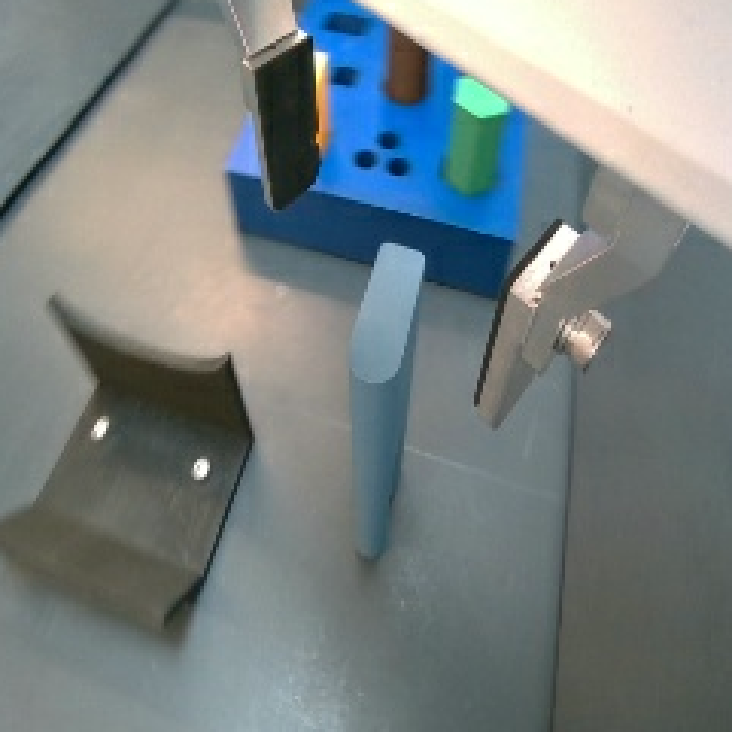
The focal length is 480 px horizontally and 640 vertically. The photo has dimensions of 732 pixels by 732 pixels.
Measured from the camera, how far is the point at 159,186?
0.436 metres

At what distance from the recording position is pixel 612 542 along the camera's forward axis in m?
0.267

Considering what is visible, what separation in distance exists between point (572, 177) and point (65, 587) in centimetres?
47.2

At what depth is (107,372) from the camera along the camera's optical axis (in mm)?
315

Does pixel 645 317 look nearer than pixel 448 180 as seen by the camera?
Yes

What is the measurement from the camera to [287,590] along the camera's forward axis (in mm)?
283

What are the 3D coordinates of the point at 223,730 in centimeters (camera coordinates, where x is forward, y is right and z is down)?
(25.2, -7.7, 14.7)

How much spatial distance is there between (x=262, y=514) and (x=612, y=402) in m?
0.232

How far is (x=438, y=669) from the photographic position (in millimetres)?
265

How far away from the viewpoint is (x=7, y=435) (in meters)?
0.325

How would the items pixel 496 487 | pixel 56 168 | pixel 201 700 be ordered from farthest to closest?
pixel 56 168, pixel 496 487, pixel 201 700

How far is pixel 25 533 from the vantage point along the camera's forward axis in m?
0.269

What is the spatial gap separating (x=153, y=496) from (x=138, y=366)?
0.207 feet

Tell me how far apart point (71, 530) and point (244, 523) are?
0.102 metres

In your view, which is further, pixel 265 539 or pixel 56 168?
pixel 56 168

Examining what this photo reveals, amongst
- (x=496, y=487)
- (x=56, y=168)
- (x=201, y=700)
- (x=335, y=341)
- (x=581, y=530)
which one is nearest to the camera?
(x=201, y=700)

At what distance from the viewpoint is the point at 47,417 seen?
1.089 feet

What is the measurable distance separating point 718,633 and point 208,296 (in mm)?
357

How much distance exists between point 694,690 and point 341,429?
0.216 m

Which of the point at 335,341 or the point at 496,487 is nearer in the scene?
the point at 496,487

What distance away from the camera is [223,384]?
275 mm

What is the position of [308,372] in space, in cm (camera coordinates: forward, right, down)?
(35.0, -4.2, 0.3)

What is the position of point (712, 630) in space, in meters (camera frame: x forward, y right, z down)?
(0.214, 0.157, 0.090)
